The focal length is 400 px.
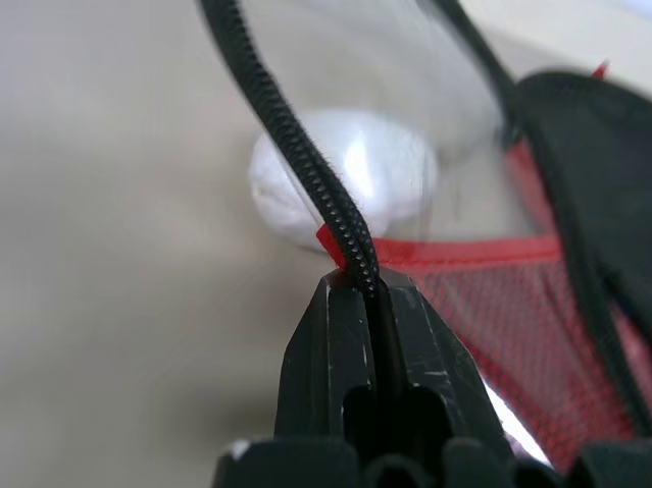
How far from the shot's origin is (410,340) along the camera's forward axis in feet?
0.213

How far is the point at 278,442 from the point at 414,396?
0.068 ft

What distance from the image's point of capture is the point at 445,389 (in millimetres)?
59

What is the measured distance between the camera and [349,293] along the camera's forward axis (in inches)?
2.92

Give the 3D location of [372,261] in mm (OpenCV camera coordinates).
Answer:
(9, 3, 78)

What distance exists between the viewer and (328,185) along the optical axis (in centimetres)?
7.4

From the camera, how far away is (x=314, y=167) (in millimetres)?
72

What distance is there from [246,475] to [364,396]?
2.0cm

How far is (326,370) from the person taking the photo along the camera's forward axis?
60 millimetres

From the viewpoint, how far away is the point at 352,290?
7.5 centimetres

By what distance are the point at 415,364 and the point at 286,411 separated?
2.1cm

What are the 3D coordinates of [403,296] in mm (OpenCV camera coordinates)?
(14, 10, 73)

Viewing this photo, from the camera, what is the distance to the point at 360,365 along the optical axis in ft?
0.202
